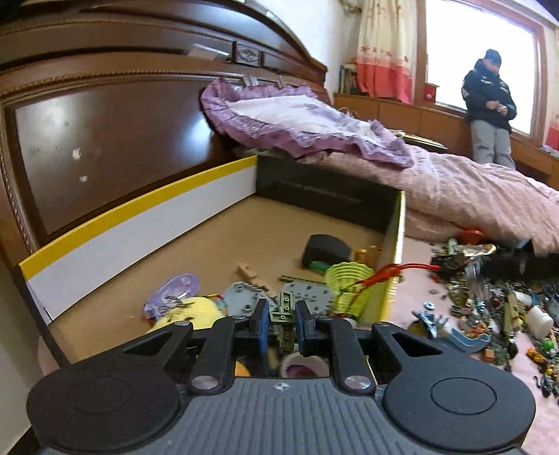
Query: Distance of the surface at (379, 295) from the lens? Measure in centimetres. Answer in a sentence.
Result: The estimated depth of the surface at (379, 295) from the camera is 22.0 centimetres.
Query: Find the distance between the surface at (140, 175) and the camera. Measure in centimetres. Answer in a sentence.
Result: The distance between the camera and the surface at (140, 175) comes out to 38.5 centimetres.
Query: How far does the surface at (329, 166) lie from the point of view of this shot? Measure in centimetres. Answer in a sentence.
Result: The camera is separated from the surface at (329, 166) by 49.9 centimetres.
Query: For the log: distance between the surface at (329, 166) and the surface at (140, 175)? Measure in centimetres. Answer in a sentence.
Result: Measured in 3D, the distance from the surface at (329, 166) to the surface at (140, 175) is 35.6 centimetres.
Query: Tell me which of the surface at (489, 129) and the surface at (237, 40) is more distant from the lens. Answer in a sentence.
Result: When the surface at (489, 129) and the surface at (237, 40) are compared by camera distance, the farther is the surface at (489, 129).
